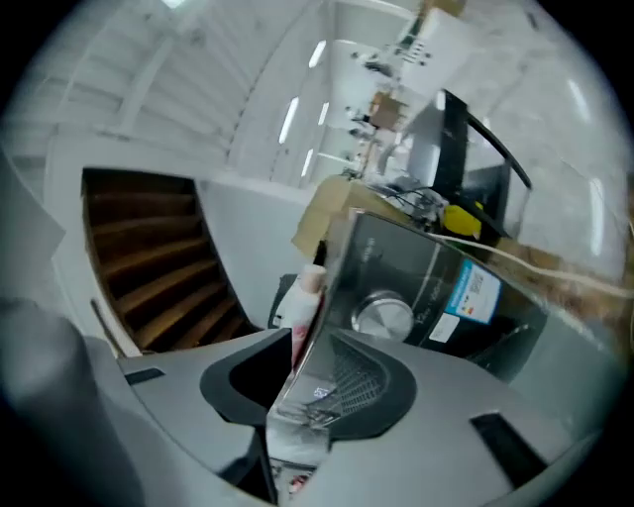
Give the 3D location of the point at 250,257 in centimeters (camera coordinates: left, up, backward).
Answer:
(76.1, -5.4, -163.3)

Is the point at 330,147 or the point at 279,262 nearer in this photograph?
the point at 279,262

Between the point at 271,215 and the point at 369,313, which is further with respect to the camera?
the point at 271,215

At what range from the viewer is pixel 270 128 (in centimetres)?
258.7

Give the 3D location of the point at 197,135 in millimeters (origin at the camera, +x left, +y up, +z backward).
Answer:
(1406, 1400, -1206)

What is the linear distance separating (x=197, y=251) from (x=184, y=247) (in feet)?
0.624

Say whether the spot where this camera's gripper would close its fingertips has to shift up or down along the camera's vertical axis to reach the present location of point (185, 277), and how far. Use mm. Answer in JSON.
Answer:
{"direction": "down", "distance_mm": 167}

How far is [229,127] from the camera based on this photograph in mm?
1614

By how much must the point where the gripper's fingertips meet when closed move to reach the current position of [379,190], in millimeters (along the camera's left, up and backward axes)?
(-409, 451, -760)

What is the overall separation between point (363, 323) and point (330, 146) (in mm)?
5500

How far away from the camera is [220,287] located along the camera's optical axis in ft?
4.874

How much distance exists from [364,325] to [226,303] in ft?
6.110

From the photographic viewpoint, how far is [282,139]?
308.5 centimetres

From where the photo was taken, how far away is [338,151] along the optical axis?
435.3cm

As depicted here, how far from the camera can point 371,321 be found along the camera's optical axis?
133 mm

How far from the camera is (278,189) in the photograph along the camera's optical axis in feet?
5.997

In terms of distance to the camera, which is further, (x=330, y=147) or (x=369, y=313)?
(x=330, y=147)

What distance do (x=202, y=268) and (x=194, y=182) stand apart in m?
1.015

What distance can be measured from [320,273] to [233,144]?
106.83 inches

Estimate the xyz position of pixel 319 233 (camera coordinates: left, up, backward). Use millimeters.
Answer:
(-19, 127, -937)

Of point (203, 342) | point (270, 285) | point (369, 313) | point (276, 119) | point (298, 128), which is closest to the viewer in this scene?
point (369, 313)

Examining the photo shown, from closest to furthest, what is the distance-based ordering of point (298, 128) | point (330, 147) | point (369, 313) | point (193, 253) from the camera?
point (369, 313) < point (193, 253) < point (298, 128) < point (330, 147)

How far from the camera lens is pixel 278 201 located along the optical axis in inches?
60.02

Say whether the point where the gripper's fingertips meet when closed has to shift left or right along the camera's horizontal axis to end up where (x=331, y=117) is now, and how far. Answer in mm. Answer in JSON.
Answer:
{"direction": "right", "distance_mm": 482}

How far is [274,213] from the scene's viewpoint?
1.547 meters

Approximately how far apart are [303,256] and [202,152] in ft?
6.129

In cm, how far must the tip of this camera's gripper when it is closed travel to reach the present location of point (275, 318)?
124.2
